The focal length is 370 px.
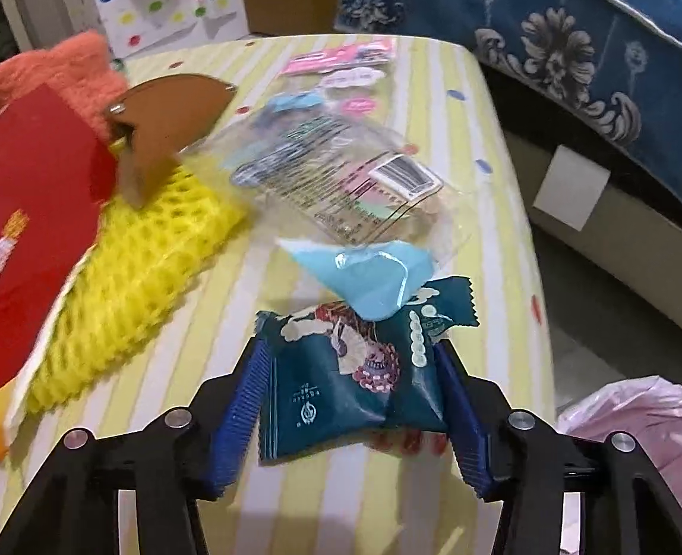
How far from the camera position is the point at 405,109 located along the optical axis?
0.224 metres

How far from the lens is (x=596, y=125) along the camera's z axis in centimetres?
32.1

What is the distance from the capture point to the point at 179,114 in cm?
18.3

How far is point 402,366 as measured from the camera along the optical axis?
10.9cm

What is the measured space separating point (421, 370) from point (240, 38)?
5.710 ft

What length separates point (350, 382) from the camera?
0.113m

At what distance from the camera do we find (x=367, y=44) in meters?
0.285

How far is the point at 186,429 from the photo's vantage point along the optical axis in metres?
0.073

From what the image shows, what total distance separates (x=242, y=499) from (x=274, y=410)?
0.036 m

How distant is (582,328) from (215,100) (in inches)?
25.92

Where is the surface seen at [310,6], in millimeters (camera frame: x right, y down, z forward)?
(-118, -974, 1059)

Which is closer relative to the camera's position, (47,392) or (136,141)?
(47,392)

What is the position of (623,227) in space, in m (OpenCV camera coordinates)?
(0.391, -0.063, 0.394)

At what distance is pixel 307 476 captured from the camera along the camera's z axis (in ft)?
0.370

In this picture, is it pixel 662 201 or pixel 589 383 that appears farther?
pixel 589 383

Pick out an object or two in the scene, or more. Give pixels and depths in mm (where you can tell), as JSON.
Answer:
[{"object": "clear plastic bag", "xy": [340, 175]}, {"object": "dark teal snack wrapper", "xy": [351, 377], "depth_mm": 114}, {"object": "light blue wrapper", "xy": [369, 276], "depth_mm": 122}, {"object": "pink liner", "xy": [649, 442]}]

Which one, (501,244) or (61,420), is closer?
(61,420)

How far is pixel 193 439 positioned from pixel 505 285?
141 millimetres
